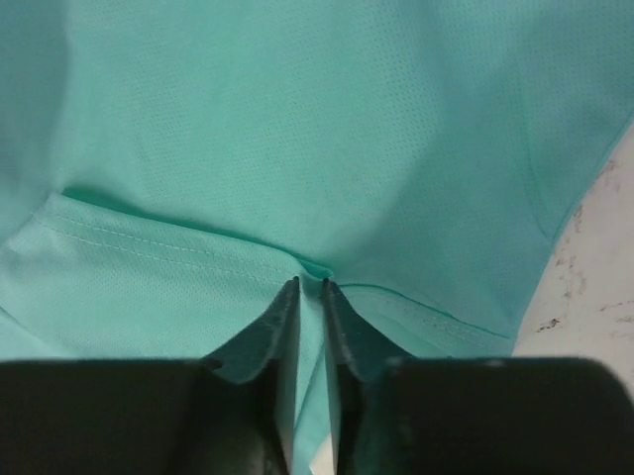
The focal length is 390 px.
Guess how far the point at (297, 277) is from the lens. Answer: 158 mm.
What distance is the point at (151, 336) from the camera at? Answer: 185 mm.
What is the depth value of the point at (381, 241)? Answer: 150 mm.
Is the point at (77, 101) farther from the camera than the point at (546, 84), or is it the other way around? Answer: The point at (77, 101).
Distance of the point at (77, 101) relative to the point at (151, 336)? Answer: 108 mm.
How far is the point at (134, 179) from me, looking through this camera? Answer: 160 mm.
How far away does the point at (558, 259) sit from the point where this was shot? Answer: 144 mm.
